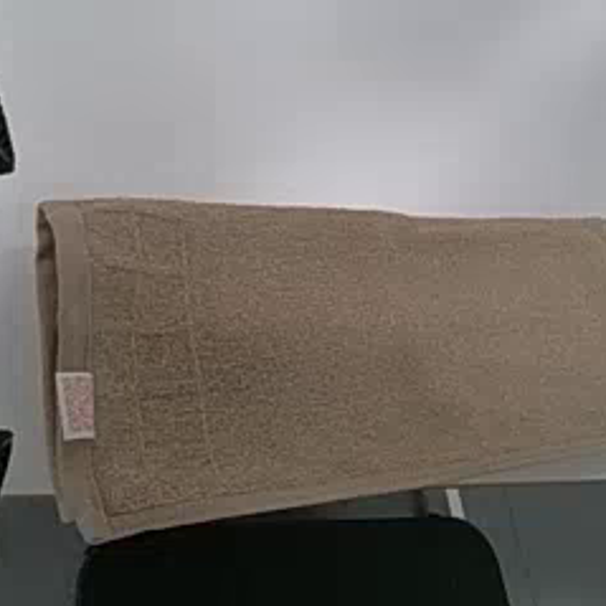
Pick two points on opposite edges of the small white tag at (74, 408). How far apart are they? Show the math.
Real size: about 3.0 cm
Edges: (73, 373), (76, 439)
Size in the image = sqrt((76 - 73)^2 + (439 - 373)^2) = 66 px
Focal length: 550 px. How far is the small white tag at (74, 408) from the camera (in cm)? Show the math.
Distance from the camera = focal length * real size / size in the image = 550 * 3.0 / 66 = 25.0 cm
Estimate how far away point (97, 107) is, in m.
0.330
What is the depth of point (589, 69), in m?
0.570
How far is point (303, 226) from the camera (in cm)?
33.9
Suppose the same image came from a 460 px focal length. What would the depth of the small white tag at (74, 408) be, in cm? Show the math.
Distance from the camera = focal length * real size / size in the image = 460 * 3.0 / 66 = 20.9 cm
